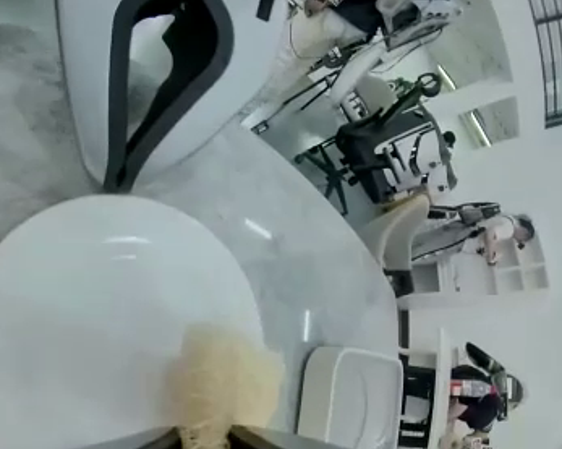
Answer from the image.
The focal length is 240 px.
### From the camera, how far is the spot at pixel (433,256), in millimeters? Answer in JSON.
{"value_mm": 2973}

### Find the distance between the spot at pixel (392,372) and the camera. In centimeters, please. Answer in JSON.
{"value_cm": 30.2}

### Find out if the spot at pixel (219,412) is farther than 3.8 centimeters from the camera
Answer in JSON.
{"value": true}

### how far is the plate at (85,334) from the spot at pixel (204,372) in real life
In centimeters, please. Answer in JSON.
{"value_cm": 6.0}

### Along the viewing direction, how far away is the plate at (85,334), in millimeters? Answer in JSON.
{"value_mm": 75}

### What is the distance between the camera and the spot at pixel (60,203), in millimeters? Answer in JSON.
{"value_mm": 90}

